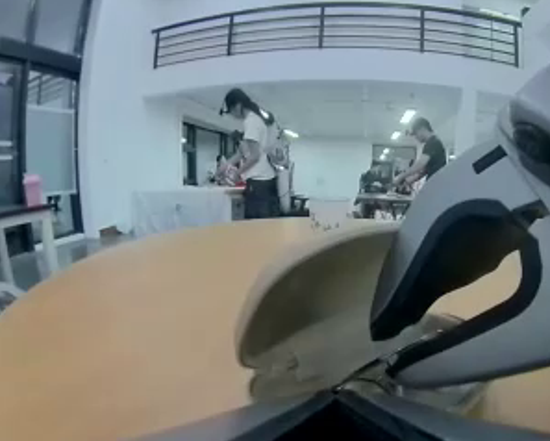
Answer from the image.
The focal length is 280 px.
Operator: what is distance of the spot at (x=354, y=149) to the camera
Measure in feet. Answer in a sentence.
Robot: It's about 16.3 ft away.
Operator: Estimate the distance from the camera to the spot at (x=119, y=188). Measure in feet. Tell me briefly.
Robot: Somewhere near 13.7 ft.
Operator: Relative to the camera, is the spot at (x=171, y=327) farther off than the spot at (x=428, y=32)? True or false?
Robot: false
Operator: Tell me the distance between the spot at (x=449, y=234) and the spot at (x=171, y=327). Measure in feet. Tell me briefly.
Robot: Close to 0.7 ft.
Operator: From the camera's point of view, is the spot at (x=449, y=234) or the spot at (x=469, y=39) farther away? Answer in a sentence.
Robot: The spot at (x=469, y=39) is more distant.
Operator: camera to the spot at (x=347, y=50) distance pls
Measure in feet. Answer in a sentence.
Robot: It's 11.5 ft away.
